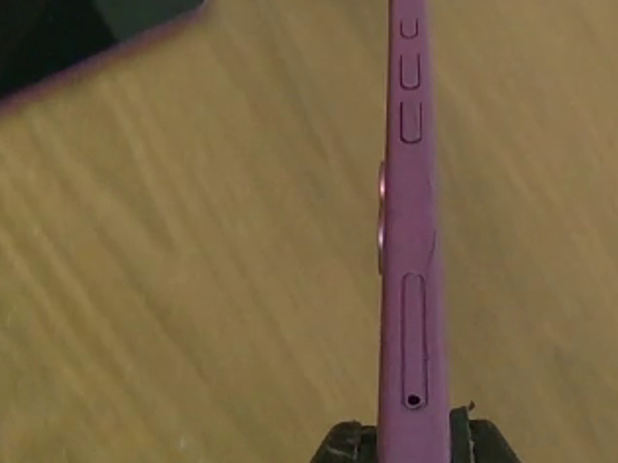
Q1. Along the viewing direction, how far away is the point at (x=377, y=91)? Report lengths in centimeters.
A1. 31.4 cm

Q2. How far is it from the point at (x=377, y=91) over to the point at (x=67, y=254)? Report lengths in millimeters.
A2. 139 mm

